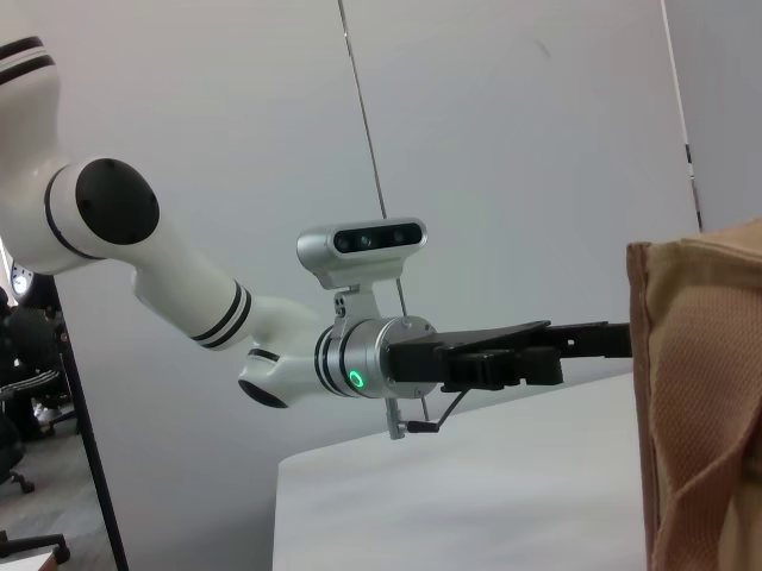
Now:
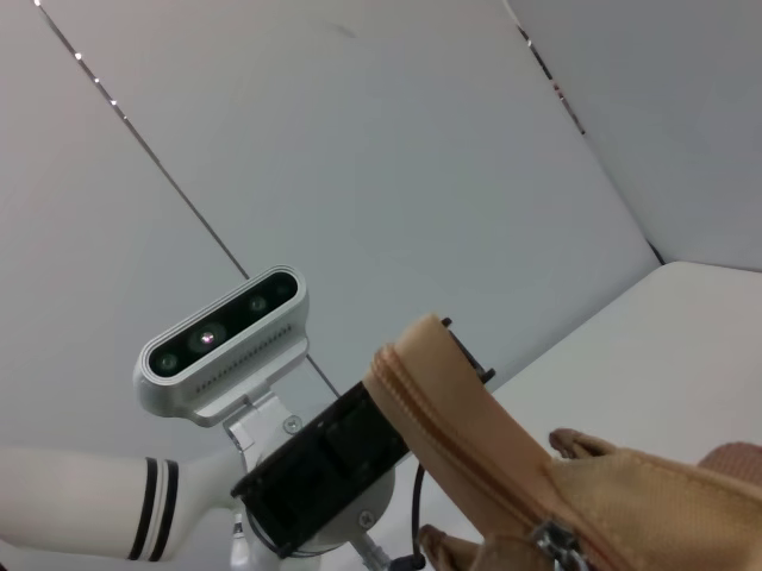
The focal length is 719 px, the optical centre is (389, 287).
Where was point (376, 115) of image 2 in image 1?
[541, 126]
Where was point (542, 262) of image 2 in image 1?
[625, 307]
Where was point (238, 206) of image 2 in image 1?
[403, 147]
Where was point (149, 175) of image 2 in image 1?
[348, 92]
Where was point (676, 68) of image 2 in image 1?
out of view
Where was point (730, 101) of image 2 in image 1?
out of view
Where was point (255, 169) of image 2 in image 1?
[429, 124]
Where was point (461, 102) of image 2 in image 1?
[612, 147]
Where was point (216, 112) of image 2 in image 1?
[420, 67]
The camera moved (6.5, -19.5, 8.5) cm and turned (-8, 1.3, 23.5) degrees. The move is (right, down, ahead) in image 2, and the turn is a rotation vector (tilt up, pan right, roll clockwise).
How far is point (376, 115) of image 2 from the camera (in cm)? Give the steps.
In image 1: (541, 126)
Lens distortion: small
Corrected for the turn = (541, 126) rotated by (8, -1.3, -23.5) degrees = (430, -27)
Parallax in y = -27 - 115 = -142 px
Pixels from centre = -27 - 287 = -314 px
Depth = (focal length * move down - pixels from centre * move ahead) / parallax = (719 * (-19.5) - (-314) * 8.5) / (-142) = (-14020.5 - (-2669)) / (-142) = -11351.5 / (-142) = 79.9 cm
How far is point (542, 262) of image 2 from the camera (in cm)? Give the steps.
In image 1: (625, 307)
Lens distortion: small
Corrected for the turn = (625, 307) rotated by (8, -1.3, -23.5) degrees = (579, 116)
Parallax in y = 116 - 262 = -146 px
Pixels from centre = 116 - 287 = -171 px
Depth = (focal length * move down - pixels from centre * move ahead) / parallax = (719 * (-19.5) - (-171) * 8.5) / (-146) = (-14020.5 - (-1453.5)) / (-146) = -12567 / (-146) = 86.1 cm
